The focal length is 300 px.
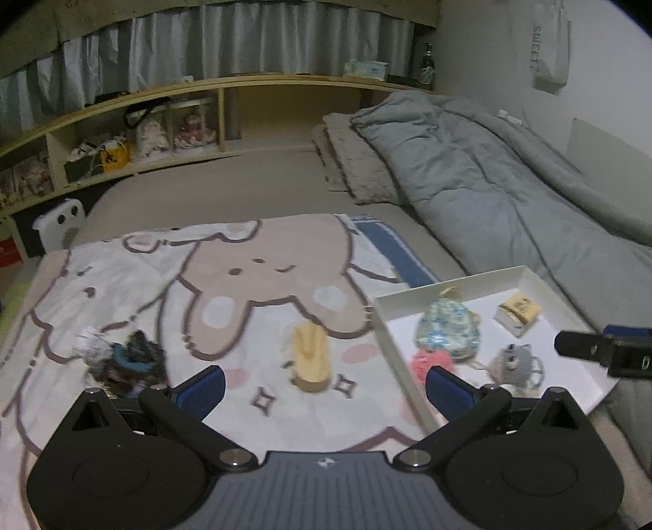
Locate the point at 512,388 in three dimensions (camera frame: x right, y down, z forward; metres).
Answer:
(0.234, 0.114, 0.314)

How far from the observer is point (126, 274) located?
46.6 cm

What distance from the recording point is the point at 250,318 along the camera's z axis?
1.364 ft

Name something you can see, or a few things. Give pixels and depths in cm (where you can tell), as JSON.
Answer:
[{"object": "pink crochet doll", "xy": [432, 361]}, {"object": "white tray", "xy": [534, 277], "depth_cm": 44.2}, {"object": "small yellow box", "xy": [518, 312], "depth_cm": 40.2}, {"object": "floral pouch", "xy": [446, 330], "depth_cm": 37.7}, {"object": "wooden shelf", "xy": [163, 118], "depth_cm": 88.4}, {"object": "grey duvet", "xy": [509, 184], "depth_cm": 58.7}]

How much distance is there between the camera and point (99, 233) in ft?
1.89

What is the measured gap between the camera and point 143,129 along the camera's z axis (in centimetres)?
85.5

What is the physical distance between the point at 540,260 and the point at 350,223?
1.300ft

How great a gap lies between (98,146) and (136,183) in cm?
34.1

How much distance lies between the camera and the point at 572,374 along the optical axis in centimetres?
33.8

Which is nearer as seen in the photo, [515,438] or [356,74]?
[515,438]

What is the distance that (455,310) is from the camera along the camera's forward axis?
0.40 m

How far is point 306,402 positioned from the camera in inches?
12.98

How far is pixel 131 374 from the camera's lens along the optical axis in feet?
0.90

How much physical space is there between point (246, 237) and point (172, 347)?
0.920ft

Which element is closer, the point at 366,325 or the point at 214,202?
the point at 366,325

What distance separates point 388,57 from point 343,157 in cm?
85.1

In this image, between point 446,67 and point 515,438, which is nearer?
point 515,438

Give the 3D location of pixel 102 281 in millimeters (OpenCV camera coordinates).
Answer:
(-404, -28, 443)
